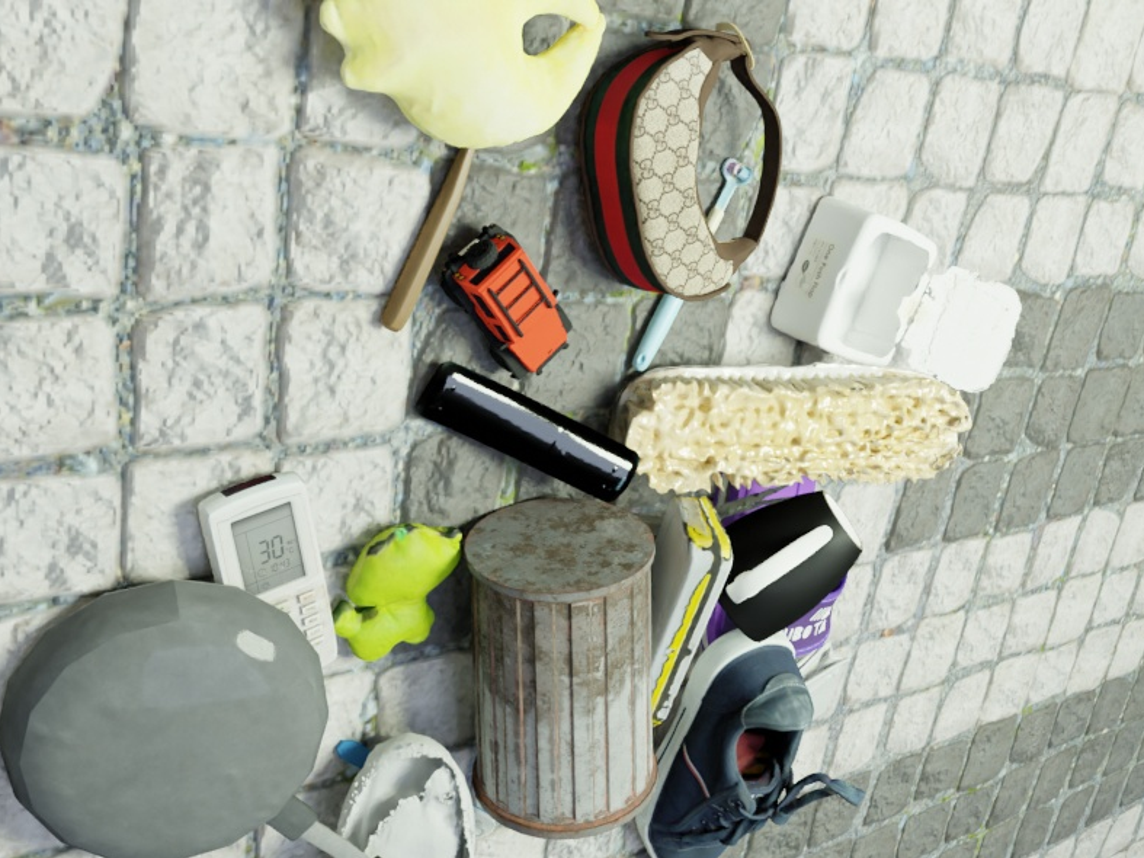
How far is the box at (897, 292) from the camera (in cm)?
100.6
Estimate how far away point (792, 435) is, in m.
0.92
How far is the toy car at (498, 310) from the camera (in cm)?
79.9
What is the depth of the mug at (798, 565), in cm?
93.9
